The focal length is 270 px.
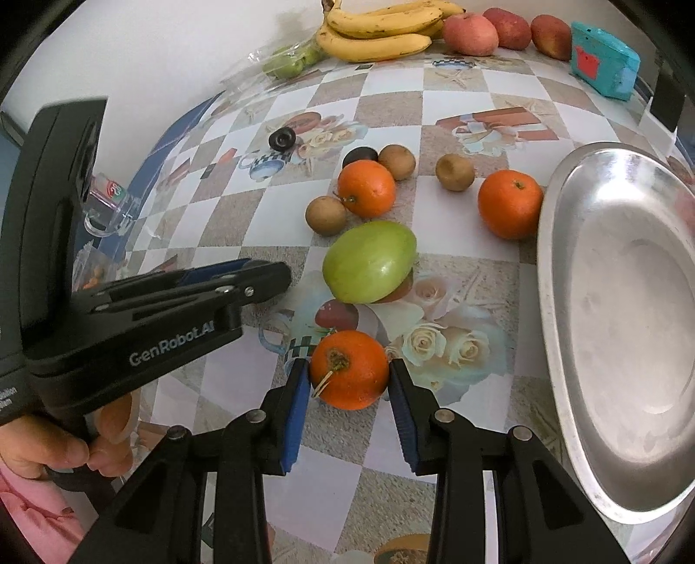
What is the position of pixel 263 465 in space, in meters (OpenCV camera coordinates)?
(-0.023, 0.047, 0.062)

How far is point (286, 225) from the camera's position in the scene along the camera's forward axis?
195 millimetres

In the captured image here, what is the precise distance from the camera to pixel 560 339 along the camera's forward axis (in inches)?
3.36

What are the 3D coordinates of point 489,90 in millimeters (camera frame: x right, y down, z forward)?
(138, -200, 170)

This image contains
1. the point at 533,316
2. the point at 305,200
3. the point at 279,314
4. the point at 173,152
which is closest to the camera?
the point at 533,316

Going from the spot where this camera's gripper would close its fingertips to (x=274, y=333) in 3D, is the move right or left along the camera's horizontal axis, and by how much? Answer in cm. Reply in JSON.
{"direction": "left", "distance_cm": 4.7}

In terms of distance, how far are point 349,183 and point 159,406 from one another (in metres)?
0.24

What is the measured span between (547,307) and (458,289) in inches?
2.14

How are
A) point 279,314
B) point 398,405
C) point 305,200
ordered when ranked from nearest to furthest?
1. point 398,405
2. point 279,314
3. point 305,200

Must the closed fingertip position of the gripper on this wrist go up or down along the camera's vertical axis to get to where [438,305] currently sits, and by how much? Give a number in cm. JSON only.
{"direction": "up", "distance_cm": 3.3}

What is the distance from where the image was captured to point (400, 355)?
0.14 m

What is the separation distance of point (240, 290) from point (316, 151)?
160 millimetres

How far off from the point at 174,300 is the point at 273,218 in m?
0.13

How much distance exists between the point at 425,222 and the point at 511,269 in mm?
59

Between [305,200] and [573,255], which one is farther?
[305,200]

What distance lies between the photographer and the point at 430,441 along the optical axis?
0.07 m

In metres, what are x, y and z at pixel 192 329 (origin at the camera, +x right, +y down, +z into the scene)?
(-0.053, 0.010, 0.080)

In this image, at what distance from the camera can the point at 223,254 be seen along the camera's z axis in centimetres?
21.2

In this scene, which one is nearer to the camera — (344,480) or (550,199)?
(550,199)

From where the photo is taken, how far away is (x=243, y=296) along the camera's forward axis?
12.7 cm

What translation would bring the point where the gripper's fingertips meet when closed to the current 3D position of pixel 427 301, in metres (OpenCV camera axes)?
(0.043, -0.035, 0.010)

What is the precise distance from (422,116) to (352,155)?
0.09 meters

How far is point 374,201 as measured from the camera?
14.6cm

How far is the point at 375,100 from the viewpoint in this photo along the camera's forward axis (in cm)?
21.2

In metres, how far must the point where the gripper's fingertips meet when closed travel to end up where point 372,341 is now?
0.03

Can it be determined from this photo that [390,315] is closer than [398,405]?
No

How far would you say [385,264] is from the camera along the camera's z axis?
12.3 centimetres
